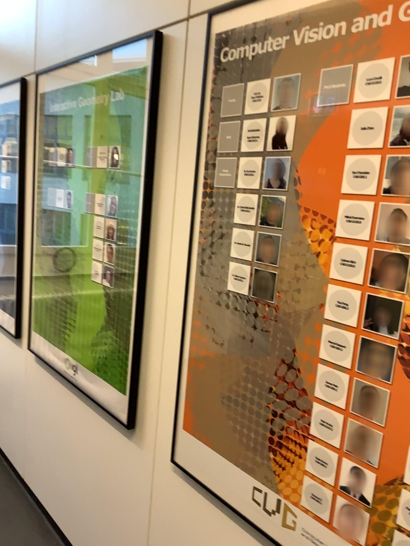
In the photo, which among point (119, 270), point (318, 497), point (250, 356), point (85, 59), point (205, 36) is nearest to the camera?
point (318, 497)

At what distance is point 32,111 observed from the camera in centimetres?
219

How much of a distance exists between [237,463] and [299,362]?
0.37 m

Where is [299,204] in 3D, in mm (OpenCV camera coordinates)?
(209, -137, 1002)

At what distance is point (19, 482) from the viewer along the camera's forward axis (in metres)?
2.53

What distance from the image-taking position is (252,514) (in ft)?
3.85

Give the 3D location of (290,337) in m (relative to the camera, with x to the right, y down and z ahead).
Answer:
(0.20, 0.16, 1.04)

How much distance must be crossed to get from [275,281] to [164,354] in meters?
0.55

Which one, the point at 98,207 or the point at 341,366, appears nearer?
the point at 341,366

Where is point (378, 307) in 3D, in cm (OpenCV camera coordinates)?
(34, 8, 88)

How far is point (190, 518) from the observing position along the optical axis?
1.40m

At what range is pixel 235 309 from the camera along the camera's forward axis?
1167 mm

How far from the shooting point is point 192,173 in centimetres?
133

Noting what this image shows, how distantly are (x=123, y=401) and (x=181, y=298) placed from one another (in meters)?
0.51

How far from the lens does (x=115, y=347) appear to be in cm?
165

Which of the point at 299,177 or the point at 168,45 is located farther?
the point at 168,45

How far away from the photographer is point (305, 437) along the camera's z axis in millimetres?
1021

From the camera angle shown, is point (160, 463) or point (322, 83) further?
point (160, 463)

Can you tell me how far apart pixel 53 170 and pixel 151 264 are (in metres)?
0.85

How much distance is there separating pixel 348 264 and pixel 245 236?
0.94 feet

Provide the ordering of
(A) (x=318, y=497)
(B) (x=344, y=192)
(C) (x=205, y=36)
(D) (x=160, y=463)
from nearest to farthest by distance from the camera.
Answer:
1. (B) (x=344, y=192)
2. (A) (x=318, y=497)
3. (C) (x=205, y=36)
4. (D) (x=160, y=463)

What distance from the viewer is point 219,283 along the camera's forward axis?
1210 millimetres

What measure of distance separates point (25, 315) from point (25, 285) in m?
0.16
